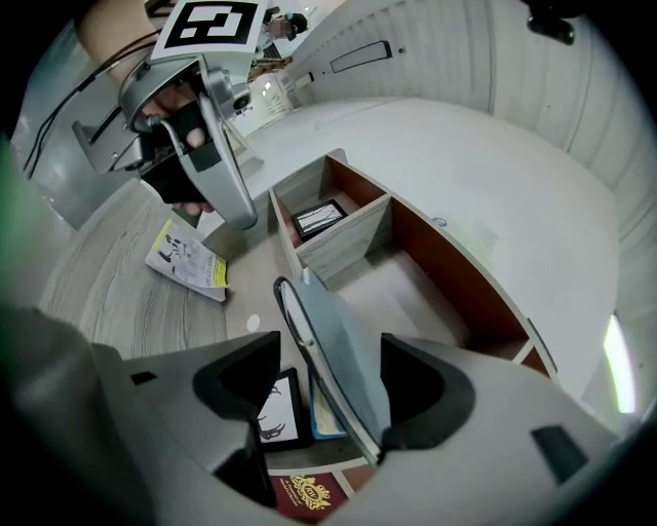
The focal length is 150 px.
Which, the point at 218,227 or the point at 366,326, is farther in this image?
the point at 218,227

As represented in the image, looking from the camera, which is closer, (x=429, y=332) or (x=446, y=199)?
(x=429, y=332)

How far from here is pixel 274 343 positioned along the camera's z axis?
7.8cm

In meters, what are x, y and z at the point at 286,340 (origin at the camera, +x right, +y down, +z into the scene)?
(-0.098, 0.184, 0.327)

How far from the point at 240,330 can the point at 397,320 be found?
407 mm

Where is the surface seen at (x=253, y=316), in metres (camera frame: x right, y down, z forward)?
(-0.213, 0.156, 0.391)

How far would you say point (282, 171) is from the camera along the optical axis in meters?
0.829

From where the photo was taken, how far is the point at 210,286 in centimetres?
41.3

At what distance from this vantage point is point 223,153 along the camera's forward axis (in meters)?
0.077

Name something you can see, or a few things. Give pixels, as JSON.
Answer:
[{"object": "teal book", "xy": [344, 360]}]

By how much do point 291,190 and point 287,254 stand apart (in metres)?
0.216

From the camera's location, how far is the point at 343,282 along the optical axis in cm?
35.7

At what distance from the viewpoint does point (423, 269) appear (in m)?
0.302

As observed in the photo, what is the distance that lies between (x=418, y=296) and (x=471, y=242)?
5.67 inches

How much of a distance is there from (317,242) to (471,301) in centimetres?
27.5

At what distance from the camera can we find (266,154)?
1.210 m

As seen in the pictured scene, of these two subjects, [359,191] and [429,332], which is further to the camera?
[359,191]

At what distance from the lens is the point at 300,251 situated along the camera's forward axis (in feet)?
0.877
